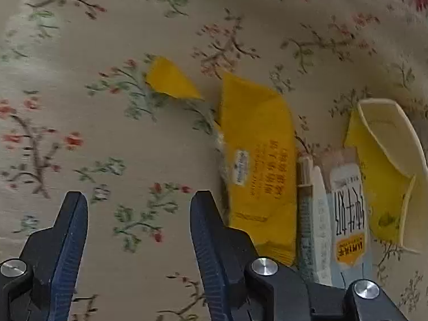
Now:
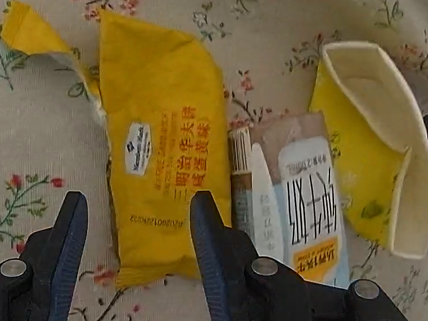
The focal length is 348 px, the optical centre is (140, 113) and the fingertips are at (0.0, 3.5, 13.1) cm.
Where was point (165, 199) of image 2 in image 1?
[257, 202]
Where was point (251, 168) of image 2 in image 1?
[312, 183]
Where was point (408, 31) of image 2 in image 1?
[417, 89]
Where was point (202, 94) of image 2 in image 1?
[282, 132]
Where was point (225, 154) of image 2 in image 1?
[294, 173]
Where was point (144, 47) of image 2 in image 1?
[248, 98]
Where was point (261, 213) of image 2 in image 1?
[318, 212]
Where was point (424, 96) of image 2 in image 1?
out of view
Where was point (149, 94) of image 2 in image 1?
[249, 130]
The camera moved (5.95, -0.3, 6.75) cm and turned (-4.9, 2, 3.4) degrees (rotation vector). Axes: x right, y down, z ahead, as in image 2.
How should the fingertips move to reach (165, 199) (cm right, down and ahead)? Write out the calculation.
Same point in image 1: (257, 202)
Lens distortion: too large to triangulate
Estimated depth ≈ 14.8 cm
Right of the camera = (x - centre x) × depth / focal length = (165 - 140) × 14.8 / 348 = 1.1 cm
Down from the camera = (y - centre y) × depth / focal length = (199 - 113) × 14.8 / 348 = 3.7 cm
From the fingertips = (right, down, depth) - fingertips = (1.1, 3.7, 14.8) - (0.0, 3.5, 13.1) = (1.1, 0.2, 1.7) cm
Would closing now pinch that exact spot? no
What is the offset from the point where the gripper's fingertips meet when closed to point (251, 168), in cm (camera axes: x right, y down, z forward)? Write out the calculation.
Same point in image 1: (312, 183)
Lens distortion: too large to triangulate
Estimated depth ≈ 14.7 cm
Right of the camera ≈ 4.9 cm
Down from the camera ≈ 2.5 cm
From the fingertips = (right, down, depth) - fingertips = (4.9, 2.5, 14.7) - (0.0, 3.5, 13.1) = (4.9, -1.0, 1.6) cm
Would closing now pinch that exact spot? no
